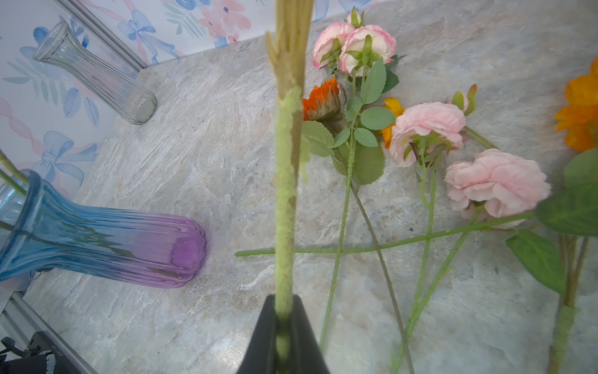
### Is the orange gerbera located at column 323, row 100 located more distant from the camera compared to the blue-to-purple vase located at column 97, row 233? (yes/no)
Yes

